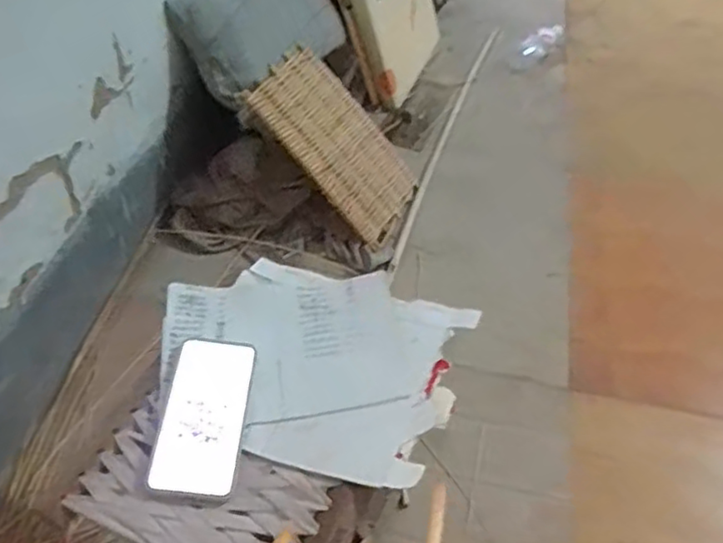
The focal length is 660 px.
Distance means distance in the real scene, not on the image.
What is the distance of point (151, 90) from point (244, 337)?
0.587m

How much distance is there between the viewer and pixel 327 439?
24.51 inches

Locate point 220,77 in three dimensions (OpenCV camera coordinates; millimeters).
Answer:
(-245, -336, 1153)

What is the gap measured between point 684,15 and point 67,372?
70.74 inches

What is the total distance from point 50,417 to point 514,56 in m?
1.280

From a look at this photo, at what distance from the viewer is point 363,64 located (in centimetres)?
142.1

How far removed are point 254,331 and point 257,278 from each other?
7.0 centimetres

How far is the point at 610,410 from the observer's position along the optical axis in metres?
0.992

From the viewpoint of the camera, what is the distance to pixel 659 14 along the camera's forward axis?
6.081 feet

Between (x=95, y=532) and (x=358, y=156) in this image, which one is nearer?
(x=95, y=532)

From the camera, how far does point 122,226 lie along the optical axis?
1065 mm

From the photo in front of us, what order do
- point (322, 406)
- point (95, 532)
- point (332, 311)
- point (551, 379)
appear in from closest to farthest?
point (322, 406), point (332, 311), point (95, 532), point (551, 379)

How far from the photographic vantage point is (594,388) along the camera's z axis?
1014 mm

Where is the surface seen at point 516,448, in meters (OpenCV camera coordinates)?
(0.219, 0.250, 0.937)

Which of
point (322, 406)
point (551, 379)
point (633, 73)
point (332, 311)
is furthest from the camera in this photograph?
point (633, 73)

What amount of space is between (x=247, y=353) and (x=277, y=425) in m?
0.084

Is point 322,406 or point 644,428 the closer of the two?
point 322,406

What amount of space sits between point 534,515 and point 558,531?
0.036 metres

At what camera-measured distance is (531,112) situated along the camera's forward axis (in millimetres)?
1529

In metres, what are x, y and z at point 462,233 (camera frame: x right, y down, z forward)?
(0.188, -0.070, 1.233)

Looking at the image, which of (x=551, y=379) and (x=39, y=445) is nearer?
(x=39, y=445)

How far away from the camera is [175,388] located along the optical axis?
2.099 ft

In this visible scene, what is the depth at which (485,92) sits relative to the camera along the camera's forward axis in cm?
155.6
